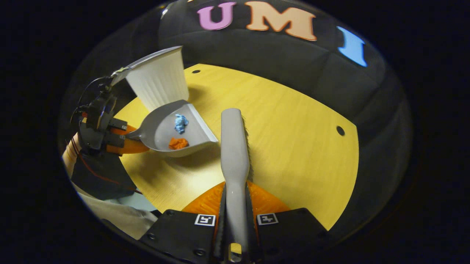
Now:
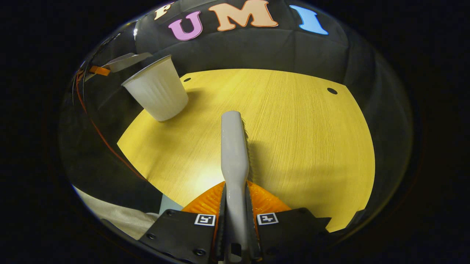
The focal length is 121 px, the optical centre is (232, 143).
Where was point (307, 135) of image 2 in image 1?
[296, 165]
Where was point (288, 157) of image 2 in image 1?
[273, 180]
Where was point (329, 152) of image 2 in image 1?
[308, 183]
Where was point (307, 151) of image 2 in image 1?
[291, 178]
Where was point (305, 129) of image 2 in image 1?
[295, 160]
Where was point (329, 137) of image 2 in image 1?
[314, 171]
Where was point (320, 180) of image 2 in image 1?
[292, 204]
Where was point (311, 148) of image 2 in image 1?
[294, 177]
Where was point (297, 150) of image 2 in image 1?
[282, 176]
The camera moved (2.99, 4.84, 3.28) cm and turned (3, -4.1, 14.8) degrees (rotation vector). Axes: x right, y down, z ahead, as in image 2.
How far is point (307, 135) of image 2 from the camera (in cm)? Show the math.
Match in image 1: (296, 165)
Lens distortion: too large to triangulate
Depth by eye ≈ 21.3 cm
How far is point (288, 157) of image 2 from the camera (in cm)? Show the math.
Match in image 1: (273, 180)
Lens distortion: too large to triangulate
Depth by eye ≈ 19.8 cm
